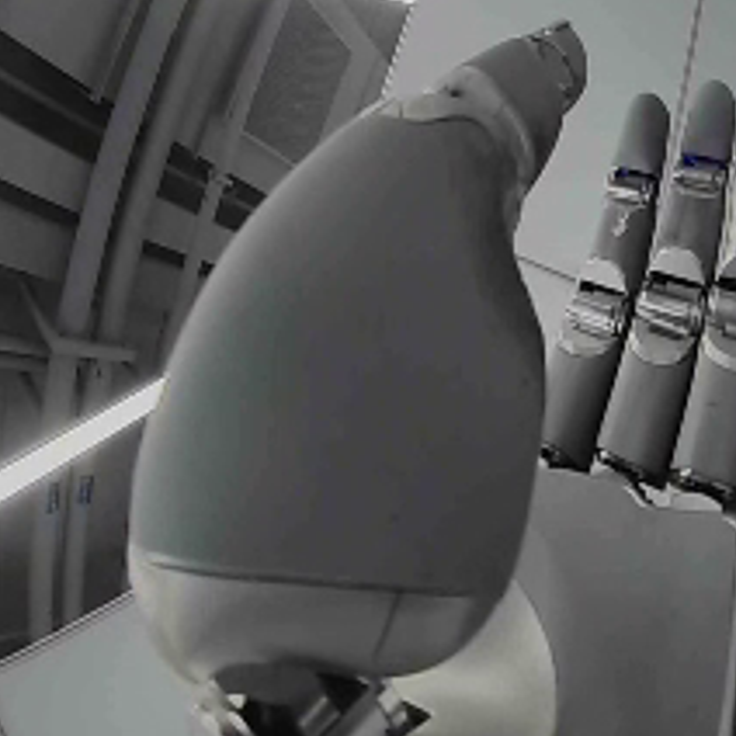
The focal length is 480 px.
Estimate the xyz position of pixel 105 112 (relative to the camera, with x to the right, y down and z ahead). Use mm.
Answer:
(-1176, -769, 1775)

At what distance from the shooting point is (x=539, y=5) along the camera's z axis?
965 mm

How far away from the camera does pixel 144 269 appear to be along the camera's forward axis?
2163 millimetres

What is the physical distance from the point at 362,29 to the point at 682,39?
2.414m

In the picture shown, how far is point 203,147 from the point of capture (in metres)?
2.204

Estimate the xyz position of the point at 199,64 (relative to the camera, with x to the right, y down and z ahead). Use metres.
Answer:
(-0.862, -1.079, 1.994)

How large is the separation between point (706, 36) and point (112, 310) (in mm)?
2281

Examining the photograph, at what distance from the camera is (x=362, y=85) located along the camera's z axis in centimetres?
294.4

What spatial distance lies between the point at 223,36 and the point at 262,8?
217 millimetres

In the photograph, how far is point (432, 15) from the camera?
43.69 inches

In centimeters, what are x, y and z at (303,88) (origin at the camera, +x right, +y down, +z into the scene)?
(-43.1, -128.7, 257.2)

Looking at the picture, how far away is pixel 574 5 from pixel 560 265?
1.799 ft

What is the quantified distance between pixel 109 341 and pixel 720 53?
232.1cm

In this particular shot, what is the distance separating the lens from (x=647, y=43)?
2.727ft

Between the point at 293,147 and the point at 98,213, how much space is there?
4.322 feet

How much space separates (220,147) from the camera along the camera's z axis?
6.638 ft

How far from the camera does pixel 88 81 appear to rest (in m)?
1.655

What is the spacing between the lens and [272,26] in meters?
1.926
